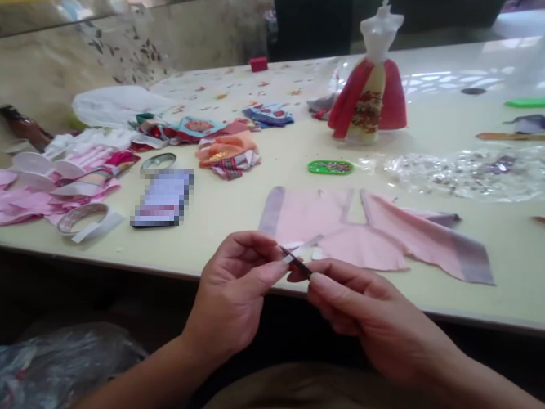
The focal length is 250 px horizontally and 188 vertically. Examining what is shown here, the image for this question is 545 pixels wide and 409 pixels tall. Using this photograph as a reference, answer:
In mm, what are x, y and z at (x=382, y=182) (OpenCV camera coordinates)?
(173, -45, 412)

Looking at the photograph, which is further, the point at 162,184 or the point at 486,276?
the point at 162,184

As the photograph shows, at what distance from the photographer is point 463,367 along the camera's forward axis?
0.173 meters

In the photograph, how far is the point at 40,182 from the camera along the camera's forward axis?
1.641 feet

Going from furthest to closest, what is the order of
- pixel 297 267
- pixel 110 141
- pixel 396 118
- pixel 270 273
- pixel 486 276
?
1. pixel 110 141
2. pixel 396 118
3. pixel 486 276
4. pixel 297 267
5. pixel 270 273

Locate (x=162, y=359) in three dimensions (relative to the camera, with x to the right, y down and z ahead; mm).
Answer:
(-88, 163, 198)

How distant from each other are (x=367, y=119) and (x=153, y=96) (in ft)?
2.514

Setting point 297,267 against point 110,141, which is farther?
point 110,141

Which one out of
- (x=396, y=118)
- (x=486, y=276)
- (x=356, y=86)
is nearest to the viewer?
(x=486, y=276)

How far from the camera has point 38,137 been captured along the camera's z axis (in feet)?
2.110

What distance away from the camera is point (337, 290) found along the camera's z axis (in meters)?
0.202

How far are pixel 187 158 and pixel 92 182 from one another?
0.195 m

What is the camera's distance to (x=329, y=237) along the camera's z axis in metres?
0.338

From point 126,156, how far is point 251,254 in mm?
484

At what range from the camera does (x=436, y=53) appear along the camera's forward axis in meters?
1.233

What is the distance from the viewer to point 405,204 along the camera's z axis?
0.370 metres

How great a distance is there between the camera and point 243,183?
0.458 metres

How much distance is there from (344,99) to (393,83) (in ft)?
0.254

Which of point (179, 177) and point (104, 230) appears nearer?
point (104, 230)

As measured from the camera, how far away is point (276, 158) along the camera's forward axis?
51.1cm

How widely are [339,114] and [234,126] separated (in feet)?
0.773

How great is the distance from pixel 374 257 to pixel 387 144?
320 millimetres

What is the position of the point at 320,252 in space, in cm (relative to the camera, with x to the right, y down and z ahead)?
(6.0, 7.9, 32.4)
